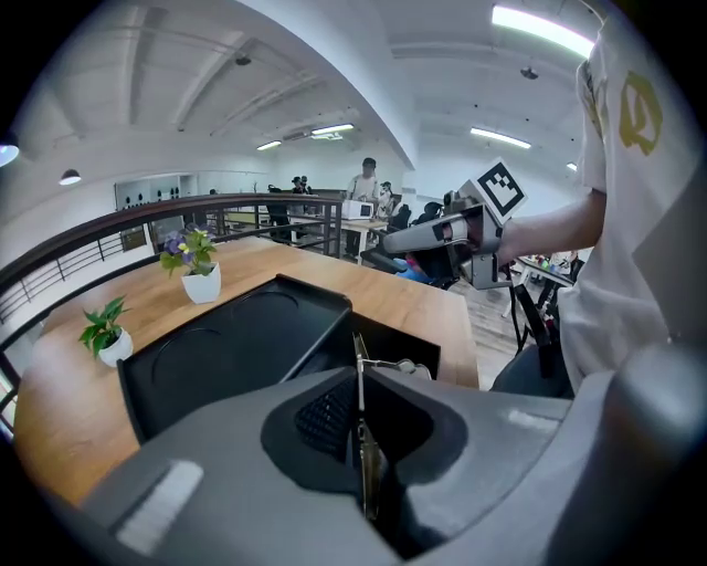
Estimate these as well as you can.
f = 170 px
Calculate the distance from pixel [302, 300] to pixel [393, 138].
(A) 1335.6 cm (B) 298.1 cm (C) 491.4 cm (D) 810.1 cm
B

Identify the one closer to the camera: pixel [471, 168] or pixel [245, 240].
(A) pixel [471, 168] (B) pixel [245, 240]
B

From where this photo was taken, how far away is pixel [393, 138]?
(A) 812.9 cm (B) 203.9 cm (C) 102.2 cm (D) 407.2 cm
B

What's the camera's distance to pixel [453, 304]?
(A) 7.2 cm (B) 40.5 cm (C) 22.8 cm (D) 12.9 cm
B

